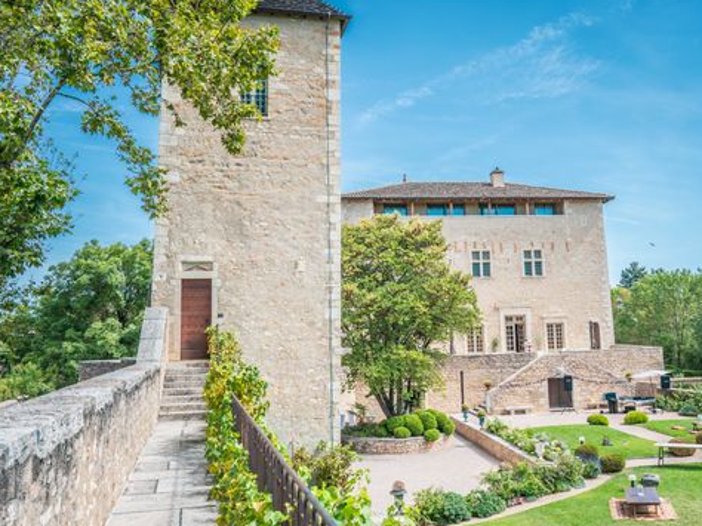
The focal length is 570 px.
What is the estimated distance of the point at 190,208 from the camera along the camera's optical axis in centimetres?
1470

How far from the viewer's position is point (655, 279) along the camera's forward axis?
45003 millimetres

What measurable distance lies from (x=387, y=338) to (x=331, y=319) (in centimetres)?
1138

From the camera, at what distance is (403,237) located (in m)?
26.7

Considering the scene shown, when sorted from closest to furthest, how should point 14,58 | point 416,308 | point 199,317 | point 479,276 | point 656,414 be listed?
1. point 14,58
2. point 199,317
3. point 416,308
4. point 656,414
5. point 479,276

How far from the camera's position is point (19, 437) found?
295 centimetres

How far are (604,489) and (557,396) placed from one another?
1660 cm

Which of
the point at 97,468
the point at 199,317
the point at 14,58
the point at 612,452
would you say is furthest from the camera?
the point at 612,452

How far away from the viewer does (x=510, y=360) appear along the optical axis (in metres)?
32.9

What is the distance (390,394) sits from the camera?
1051 inches

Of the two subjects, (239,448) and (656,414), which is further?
(656,414)

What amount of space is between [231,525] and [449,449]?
20.3m

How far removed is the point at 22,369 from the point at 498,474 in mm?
28753

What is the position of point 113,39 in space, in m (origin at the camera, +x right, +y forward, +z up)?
(-3.71, 9.12, 3.52)

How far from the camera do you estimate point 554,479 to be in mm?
17327

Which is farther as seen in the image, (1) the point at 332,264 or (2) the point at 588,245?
(2) the point at 588,245

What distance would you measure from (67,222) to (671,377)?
1389 inches

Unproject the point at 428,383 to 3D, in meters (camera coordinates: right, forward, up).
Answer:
(3.55, 25.78, -5.41)

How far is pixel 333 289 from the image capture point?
48.9ft

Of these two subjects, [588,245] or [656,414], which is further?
[588,245]

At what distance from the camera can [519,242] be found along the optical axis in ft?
120

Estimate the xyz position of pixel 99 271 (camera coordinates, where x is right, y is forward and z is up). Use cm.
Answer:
(-1148, 2724, -37)

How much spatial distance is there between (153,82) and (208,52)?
127cm
